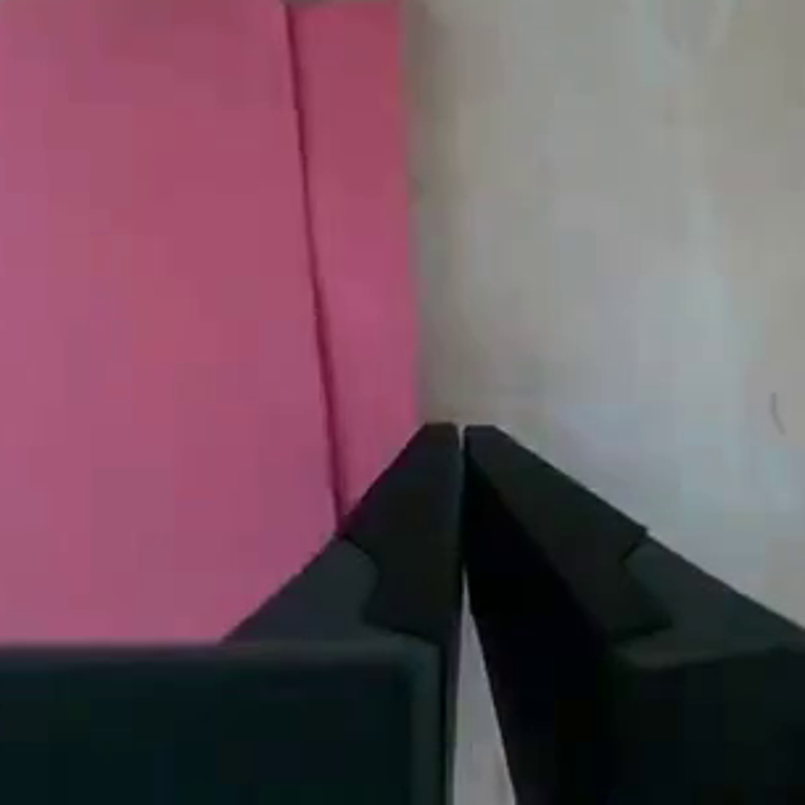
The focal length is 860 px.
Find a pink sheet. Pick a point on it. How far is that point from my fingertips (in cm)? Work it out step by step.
Where the fingertips would meet: at (465, 479), depth: about 10.9 cm
Pink sheet: at (347, 30), depth: about 12.4 cm
Forward = object depth - fingertip depth = 12.4 - 10.9 = 1.5 cm
Right of the fingertips: about -1.6 cm
Down from the fingertips: about -6.2 cm
Distance = sqrt(forward^2 + right^2 + down^2) = sqrt(1.5^2 + (-1.6)^2 + (-6.2)^2) = 6.6 cm
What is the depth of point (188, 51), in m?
0.12
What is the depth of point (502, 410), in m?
0.12
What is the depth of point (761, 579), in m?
0.11
